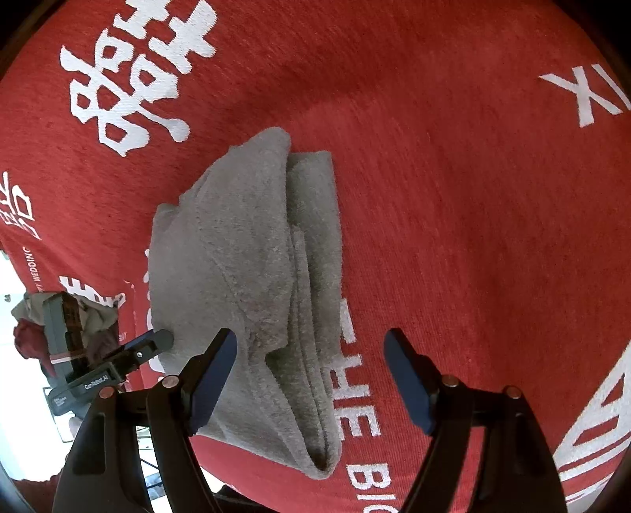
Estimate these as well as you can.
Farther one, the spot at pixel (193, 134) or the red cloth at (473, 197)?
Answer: the spot at pixel (193, 134)
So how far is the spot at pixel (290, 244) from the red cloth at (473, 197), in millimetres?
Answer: 121 millimetres
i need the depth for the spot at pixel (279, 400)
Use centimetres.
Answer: 12.5 centimetres
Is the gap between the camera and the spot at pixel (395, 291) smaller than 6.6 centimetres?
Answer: no
